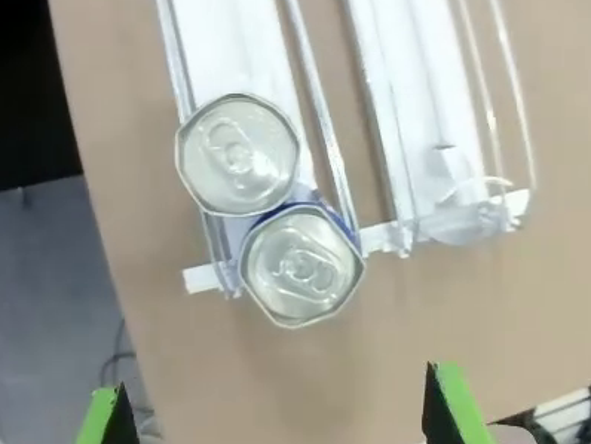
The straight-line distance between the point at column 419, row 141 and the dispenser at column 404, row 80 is 4 centimetres.
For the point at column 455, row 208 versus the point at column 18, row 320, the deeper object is the point at column 18, row 320.
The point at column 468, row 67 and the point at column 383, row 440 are 28 centimetres apart.
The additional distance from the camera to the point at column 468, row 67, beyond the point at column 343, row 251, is 13 centimetres.
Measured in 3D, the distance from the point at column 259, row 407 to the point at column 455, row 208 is 20 centimetres.
